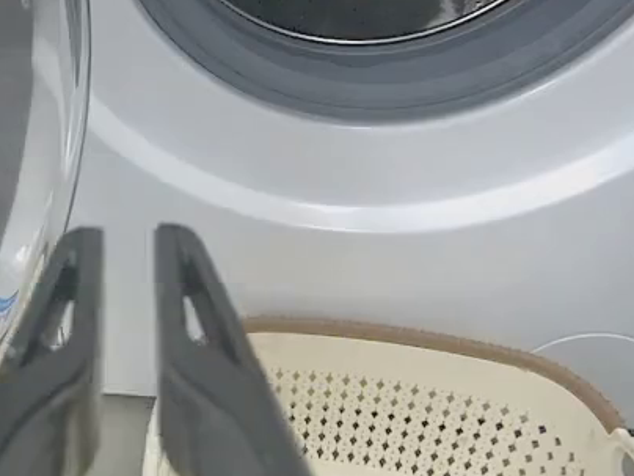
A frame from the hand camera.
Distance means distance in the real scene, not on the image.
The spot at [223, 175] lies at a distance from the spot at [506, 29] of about 20.3 cm.
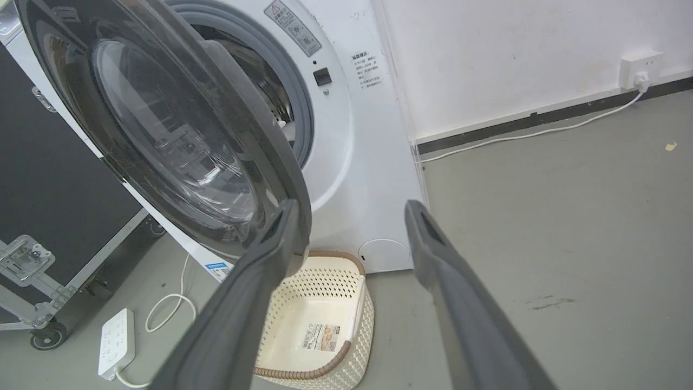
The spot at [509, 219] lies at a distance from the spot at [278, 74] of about 62.2 cm.
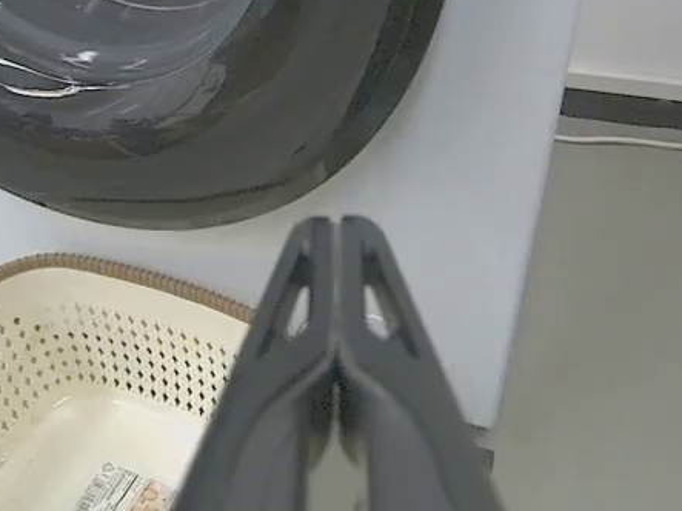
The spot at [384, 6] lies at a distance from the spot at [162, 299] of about 34.3 cm.
